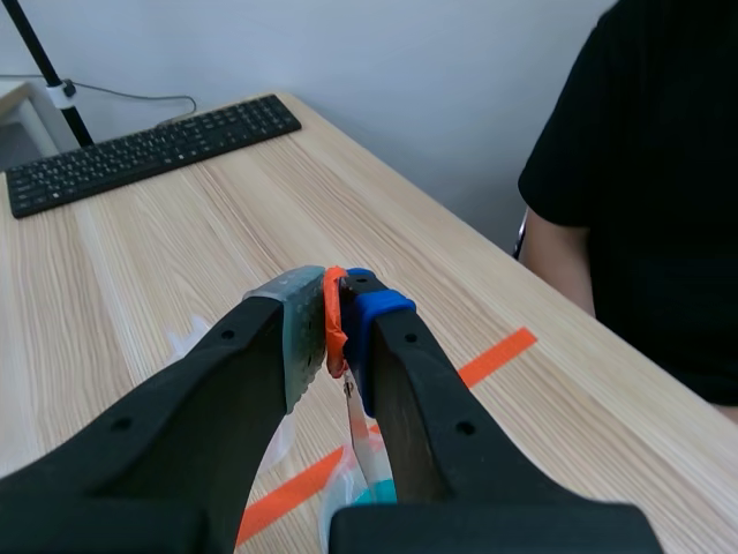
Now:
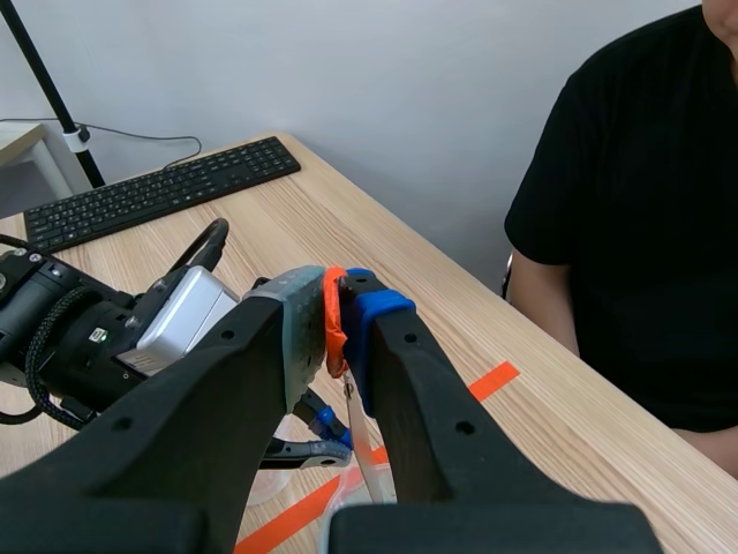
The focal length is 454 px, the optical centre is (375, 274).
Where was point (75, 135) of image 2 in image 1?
[60, 89]
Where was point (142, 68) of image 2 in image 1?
[131, 19]
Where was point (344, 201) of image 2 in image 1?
[347, 160]
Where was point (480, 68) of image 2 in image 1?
[494, 19]
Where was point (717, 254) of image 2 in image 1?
out of view
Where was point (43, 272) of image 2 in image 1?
moved
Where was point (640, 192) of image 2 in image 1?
[674, 143]
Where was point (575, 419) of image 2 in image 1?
[599, 389]
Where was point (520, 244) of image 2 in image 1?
[535, 203]
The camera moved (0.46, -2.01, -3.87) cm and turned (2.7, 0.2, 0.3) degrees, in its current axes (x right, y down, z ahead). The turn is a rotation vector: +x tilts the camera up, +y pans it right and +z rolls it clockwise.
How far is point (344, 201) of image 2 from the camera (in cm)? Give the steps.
Same point in image 1: (347, 160)
Lens distortion: small
Without the rotation = (347, 160) rotated by (-2.7, -0.2, -0.3) degrees = (345, 183)
Parallax in y = 183 - 201 = -18 px
Pixels from centre = 183 - 274 = -91 px
Depth = (focal length * move down - pixels from centre * move ahead) / parallax = (454 * (-2.01) - (-91) * (-3.87)) / (-18) = (-912.54 - 352.17) / (-18) = -1264.71 / (-18) = 70.3 cm
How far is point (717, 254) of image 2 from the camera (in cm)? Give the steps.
Same point in image 1: out of view, so can't triangulate
Depth ~ 46.8 cm
